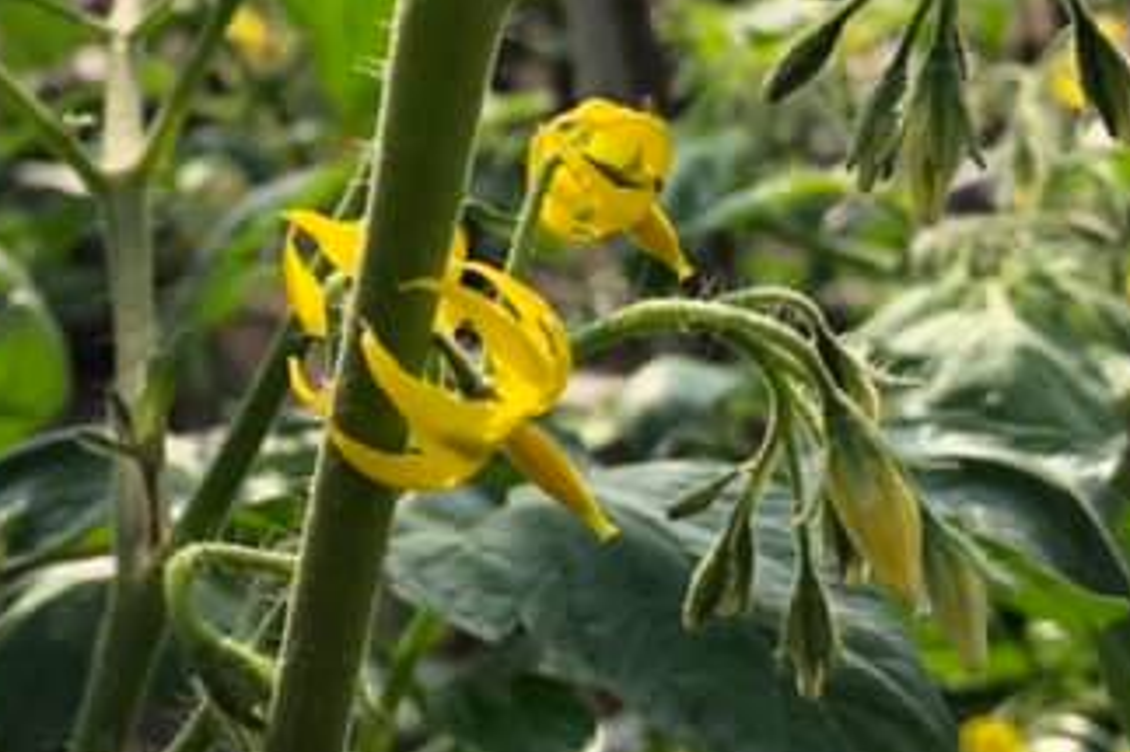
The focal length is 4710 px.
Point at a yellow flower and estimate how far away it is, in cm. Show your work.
Pixel: (470, 348)
Endpoints: (285, 250), (613, 529)
Apparent span = √((613 - 285)² + (529 - 250)²) = 431 px
Real span ≈ 3.4 cm
Distance from the camera = focal length × real span / apparent span = 4710 × 3.4 / 431 = 37.2 cm
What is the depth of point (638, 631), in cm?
45.2
